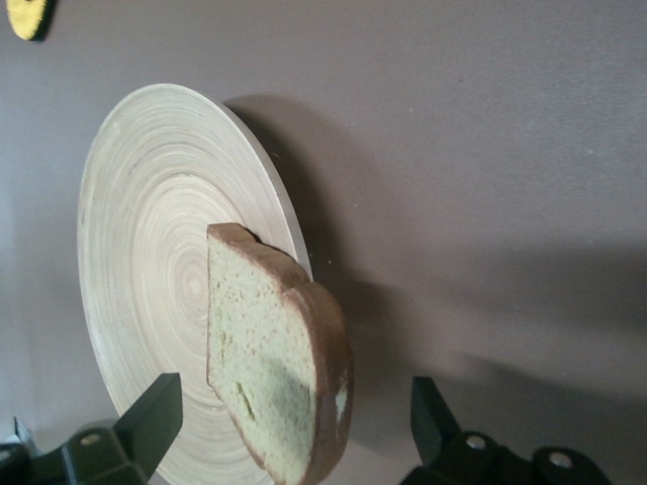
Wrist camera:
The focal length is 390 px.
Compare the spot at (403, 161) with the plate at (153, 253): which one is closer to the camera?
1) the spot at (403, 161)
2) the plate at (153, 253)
1) the spot at (403, 161)
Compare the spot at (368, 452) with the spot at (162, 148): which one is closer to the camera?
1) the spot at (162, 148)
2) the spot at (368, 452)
2) the spot at (368, 452)
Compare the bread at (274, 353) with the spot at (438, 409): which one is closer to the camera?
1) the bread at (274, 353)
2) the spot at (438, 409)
2) the spot at (438, 409)
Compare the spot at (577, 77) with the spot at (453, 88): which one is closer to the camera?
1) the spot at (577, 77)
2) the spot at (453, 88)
1) the spot at (577, 77)
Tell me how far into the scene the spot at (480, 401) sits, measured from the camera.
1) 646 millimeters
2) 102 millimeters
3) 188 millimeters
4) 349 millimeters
3) 188 millimeters
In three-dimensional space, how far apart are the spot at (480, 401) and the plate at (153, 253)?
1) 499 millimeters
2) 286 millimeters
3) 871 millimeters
2) 286 millimeters
